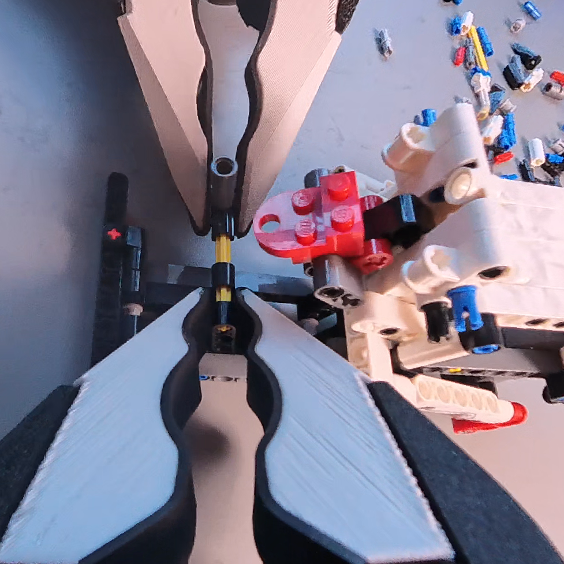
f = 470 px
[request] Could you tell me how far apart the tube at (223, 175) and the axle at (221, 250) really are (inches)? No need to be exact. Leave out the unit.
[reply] 1
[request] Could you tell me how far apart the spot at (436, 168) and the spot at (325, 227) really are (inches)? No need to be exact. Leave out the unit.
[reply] 1
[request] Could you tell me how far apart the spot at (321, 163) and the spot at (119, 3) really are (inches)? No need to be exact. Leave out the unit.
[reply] 5
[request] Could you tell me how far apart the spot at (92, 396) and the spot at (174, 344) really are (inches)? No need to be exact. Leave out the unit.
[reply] 1
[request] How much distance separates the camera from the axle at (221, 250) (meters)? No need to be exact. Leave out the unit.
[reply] 0.15
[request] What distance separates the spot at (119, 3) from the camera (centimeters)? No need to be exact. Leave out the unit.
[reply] 14
